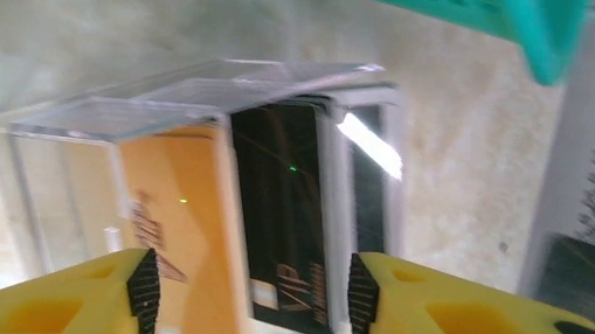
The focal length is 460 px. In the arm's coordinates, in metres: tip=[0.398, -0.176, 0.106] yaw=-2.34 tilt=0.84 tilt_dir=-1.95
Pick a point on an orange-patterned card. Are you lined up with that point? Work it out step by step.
Orange-patterned card: at (186, 215)
Going straight down, the gripper lands at: (73, 179)
Error right in the image ≈ 0.018 m
Error up in the image ≈ -0.007 m
Image right, in the arm's axes = (cos(yaw), sin(yaw)) = (cos(-2.34), sin(-2.34)) = (-0.696, -0.718)
Image up, in the arm's axes = (-sin(yaw), cos(yaw)) = (0.718, -0.696)
Move = error right · image right + error up · image up = 0.018 · (-0.696, -0.718) + (-0.007) · (0.718, -0.696) = (-0.018, -0.008) m
Target = tip + move = (0.398, -0.176) + (-0.018, -0.008) = (0.380, -0.184) m
Distance to move = √((-0.018)² + (-0.008)²) = 0.01970 m
Lined up (within 0.02 m)? 0.01970 < 0.02, so yes
